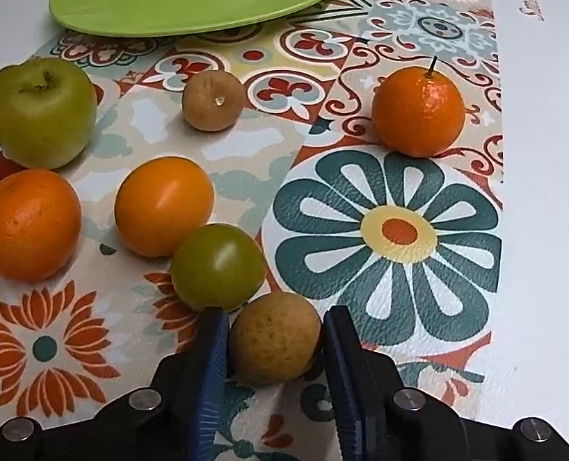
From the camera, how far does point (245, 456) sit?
11.3 centimetres

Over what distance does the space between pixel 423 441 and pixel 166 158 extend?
0.118m

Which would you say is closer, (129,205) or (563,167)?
(129,205)

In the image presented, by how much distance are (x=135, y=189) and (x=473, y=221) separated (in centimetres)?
12.9

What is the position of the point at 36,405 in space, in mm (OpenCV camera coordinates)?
(-81, 59, 116)

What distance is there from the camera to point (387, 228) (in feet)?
0.527

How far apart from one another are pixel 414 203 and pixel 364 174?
24 mm

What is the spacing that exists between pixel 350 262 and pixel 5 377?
131 mm

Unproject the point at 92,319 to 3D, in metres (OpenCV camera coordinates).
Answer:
(-0.066, 0.031, 0.135)

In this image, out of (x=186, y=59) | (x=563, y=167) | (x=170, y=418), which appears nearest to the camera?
(x=170, y=418)

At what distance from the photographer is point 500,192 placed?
173 millimetres

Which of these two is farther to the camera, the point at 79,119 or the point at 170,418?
the point at 79,119

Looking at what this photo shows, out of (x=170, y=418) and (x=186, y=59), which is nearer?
(x=170, y=418)

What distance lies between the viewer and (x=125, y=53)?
22.9 centimetres

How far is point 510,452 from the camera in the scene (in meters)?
0.066

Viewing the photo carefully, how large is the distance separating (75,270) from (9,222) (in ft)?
0.113

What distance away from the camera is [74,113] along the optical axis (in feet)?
0.497

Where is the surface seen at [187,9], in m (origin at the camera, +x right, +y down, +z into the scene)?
(-0.064, -0.145, 0.251)

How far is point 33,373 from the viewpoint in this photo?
0.400 ft

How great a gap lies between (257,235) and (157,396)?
0.087 m

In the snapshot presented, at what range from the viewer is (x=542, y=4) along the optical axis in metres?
0.314

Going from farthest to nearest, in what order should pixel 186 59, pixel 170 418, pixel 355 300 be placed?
pixel 186 59 > pixel 355 300 > pixel 170 418

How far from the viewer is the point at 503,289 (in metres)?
0.146
